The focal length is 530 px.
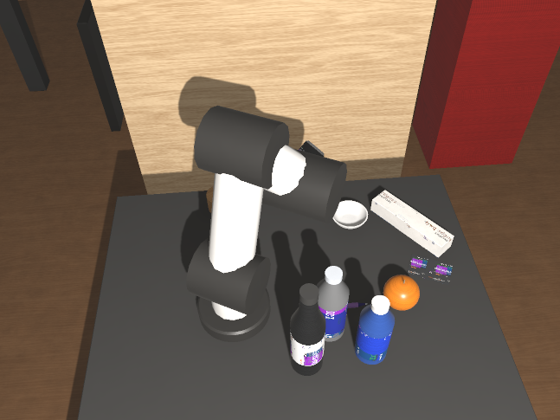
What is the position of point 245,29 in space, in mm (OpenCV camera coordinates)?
(-85, -442, 1304)

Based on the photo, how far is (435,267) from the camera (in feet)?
3.711

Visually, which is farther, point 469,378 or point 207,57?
point 207,57

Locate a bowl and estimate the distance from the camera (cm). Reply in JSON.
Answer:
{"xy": [350, 215], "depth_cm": 123.0}

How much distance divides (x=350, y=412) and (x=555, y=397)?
1.020 meters

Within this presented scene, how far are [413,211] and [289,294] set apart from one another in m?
0.338

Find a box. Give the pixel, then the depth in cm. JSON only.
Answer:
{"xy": [412, 223], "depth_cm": 116.5}

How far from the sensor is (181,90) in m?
1.420

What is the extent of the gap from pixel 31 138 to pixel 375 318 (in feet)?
7.018

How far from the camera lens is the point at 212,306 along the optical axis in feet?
3.401

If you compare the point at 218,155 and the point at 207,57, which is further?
the point at 207,57

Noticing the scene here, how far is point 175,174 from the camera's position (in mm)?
1644

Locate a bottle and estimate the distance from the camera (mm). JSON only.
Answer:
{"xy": [374, 331], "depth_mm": 903}

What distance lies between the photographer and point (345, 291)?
93.1 centimetres

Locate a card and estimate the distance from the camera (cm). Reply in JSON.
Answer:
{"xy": [430, 269], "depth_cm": 112.7}

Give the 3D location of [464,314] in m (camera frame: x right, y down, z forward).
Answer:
(0.362, 0.206, 1.054)

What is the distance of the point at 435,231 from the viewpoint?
3.769 ft

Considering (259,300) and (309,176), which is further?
(259,300)

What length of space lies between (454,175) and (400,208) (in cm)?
118.7

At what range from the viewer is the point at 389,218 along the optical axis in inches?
47.51

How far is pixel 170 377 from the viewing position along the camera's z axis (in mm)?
979
